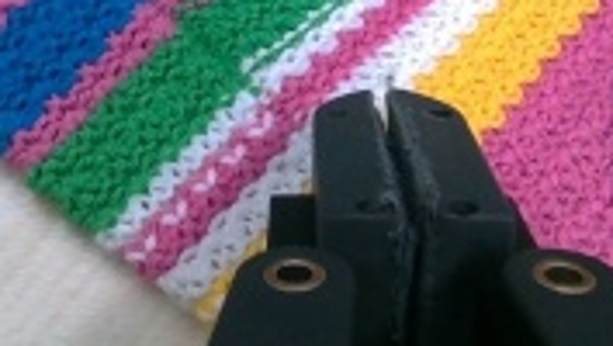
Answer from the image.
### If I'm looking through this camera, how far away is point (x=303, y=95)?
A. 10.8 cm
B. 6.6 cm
A

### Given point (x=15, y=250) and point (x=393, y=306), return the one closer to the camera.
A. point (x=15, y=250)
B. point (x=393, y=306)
B

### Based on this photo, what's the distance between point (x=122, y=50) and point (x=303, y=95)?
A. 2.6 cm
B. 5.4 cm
A

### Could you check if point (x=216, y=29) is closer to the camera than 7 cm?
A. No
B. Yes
A

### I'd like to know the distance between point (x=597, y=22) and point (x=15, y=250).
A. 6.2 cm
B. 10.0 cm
B

